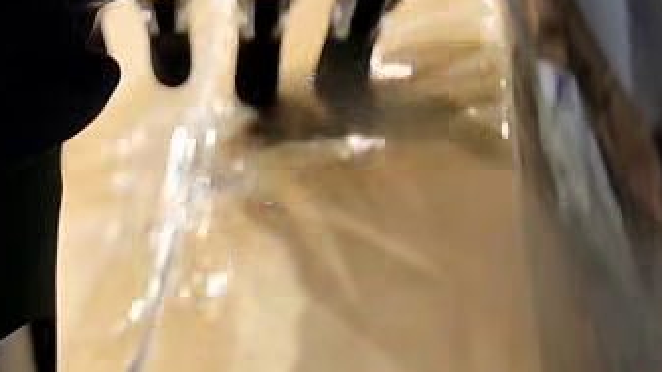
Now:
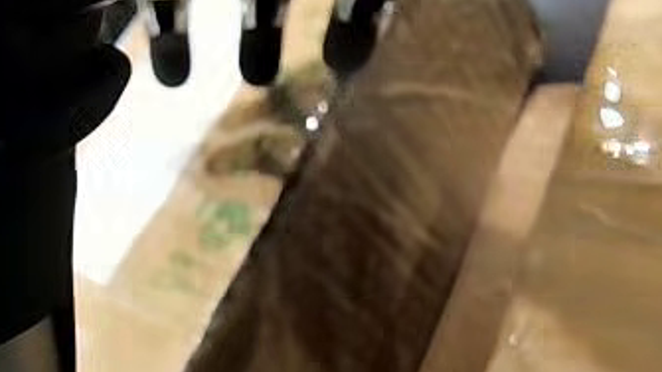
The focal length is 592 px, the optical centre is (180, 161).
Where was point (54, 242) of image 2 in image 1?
on the gripper
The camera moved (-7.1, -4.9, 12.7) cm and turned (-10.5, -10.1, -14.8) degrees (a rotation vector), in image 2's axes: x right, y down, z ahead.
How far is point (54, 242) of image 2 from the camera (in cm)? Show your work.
Same point in image 1: it moves with the camera, so can't triangulate
Depth ≈ 7.0 cm
